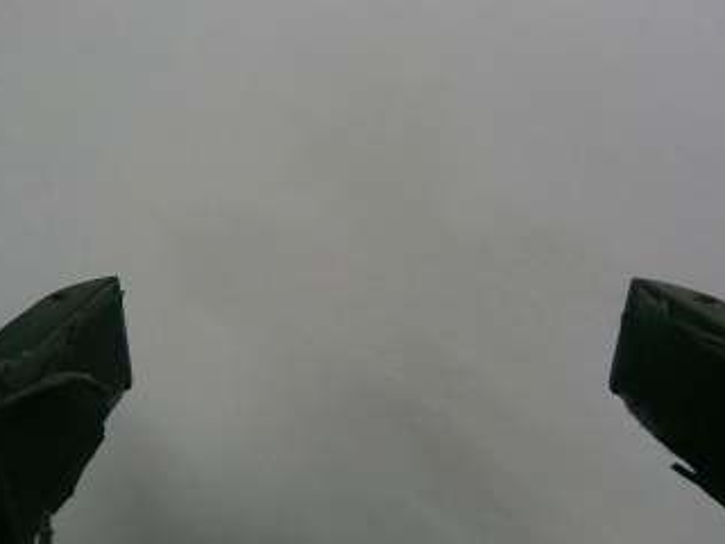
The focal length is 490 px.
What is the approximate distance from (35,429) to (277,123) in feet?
0.56

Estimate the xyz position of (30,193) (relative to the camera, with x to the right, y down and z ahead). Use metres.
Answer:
(-0.138, -0.033, 0.192)

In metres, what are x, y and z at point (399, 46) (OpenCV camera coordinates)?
(0.017, -0.104, 0.228)

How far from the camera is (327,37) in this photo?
0.23 m

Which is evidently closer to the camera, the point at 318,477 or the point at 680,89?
the point at 318,477

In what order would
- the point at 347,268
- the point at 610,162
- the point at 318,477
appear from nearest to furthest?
the point at 318,477
the point at 347,268
the point at 610,162

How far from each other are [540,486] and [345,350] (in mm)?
77

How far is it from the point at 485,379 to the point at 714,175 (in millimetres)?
126

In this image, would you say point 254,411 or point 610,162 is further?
point 610,162

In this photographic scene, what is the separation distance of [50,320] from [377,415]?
0.12m

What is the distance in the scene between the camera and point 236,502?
15.8cm

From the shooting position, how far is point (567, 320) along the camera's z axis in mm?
183

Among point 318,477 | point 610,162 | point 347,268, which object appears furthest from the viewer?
point 610,162

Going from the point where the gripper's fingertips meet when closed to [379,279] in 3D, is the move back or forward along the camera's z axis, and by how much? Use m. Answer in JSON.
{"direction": "forward", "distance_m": 0.073}

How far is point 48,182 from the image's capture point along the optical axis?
0.638 ft

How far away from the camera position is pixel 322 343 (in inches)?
6.95

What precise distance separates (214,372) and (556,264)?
0.13m

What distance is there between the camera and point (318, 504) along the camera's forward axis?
0.521 feet

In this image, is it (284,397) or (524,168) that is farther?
(524,168)

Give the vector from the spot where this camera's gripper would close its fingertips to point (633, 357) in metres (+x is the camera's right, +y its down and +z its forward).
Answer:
(0.046, 0.008, -0.026)

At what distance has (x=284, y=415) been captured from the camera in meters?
0.17

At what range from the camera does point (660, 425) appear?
83mm

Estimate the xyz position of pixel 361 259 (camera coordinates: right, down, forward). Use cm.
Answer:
(-0.1, -0.5, 18.8)

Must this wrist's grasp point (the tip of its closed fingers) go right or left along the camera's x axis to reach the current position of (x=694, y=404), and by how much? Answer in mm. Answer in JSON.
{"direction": "right", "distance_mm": 49}

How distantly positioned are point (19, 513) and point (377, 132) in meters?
0.18

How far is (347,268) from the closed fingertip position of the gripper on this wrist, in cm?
7.5

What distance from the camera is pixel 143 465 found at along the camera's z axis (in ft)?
0.52
